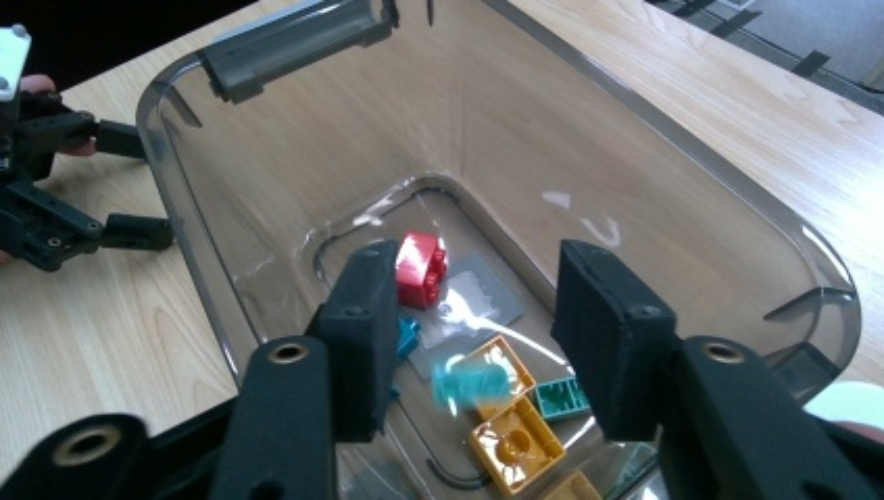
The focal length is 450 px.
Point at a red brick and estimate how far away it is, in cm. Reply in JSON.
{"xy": [418, 269], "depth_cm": 24.2}
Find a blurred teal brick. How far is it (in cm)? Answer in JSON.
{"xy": [470, 384], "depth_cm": 23.9}
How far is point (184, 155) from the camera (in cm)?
18.0
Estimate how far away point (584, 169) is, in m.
0.213
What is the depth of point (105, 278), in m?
0.292
